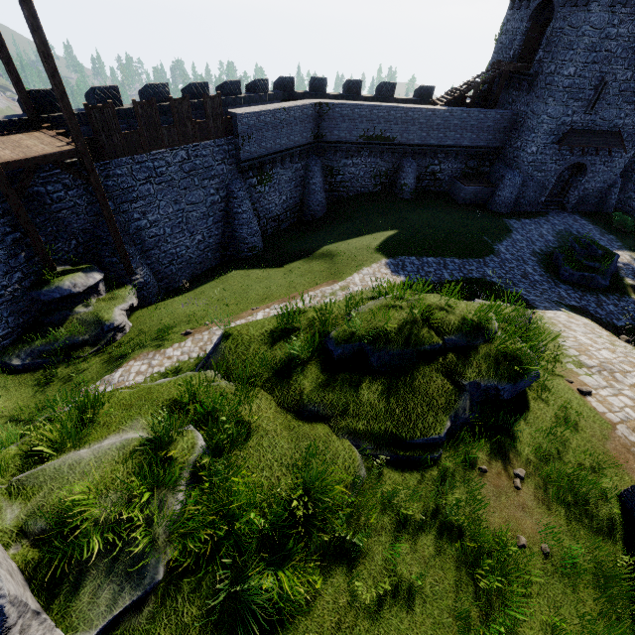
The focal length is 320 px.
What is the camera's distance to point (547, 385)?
27.1 ft

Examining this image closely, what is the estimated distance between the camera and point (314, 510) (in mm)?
5352

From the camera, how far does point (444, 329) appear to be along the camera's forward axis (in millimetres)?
7398

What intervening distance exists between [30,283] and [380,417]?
15107mm

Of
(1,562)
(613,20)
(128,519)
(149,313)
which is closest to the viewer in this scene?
(1,562)

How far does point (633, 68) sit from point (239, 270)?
3106 centimetres

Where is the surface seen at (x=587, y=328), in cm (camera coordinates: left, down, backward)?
(-1037, 44, -1217)

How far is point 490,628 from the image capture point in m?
4.55

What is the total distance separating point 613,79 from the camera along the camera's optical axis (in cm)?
2262

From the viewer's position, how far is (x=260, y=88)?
24.0 meters

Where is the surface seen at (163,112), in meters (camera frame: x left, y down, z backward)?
(9.18, -12.19, -18.89)

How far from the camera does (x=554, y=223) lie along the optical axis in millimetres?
26344

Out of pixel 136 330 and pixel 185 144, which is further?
pixel 185 144

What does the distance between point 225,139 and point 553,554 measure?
877 inches

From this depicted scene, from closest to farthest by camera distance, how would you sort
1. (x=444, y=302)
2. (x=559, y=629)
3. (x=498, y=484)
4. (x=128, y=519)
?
(x=128, y=519)
(x=559, y=629)
(x=498, y=484)
(x=444, y=302)

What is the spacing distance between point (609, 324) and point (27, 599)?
22565 millimetres

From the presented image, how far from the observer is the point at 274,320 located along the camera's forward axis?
8.66m

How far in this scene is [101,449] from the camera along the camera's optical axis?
16.2ft

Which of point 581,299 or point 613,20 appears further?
point 613,20

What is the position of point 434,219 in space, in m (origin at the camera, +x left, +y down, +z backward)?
(-9.28, -7.78, -25.27)

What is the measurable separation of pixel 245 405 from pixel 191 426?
114 centimetres

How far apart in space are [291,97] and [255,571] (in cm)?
3085

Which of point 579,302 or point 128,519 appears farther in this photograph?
point 579,302
